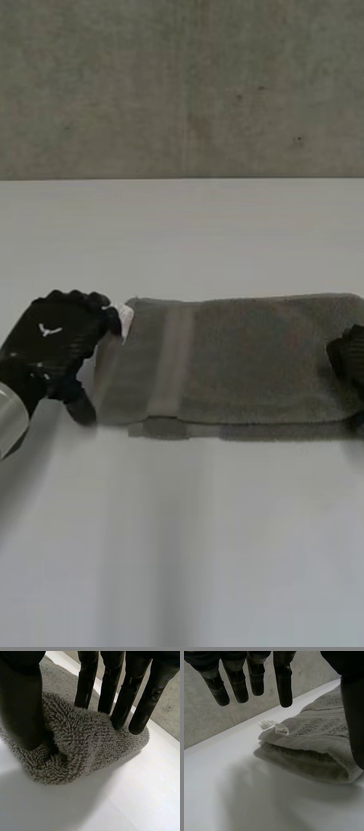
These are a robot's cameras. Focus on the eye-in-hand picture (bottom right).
farther from lens, the surface at (275, 694) or the surface at (335, 675):
The surface at (335, 675)
farther from lens, the surface at (269, 680) or the surface at (203, 723):
The surface at (269, 680)
farther from lens, the surface at (253, 716) or the surface at (184, 667):
The surface at (253, 716)
the surface at (305, 665) distance from viewpoint:
776 mm
spatial distance the surface at (275, 694) to the surface at (269, 680):
68 mm
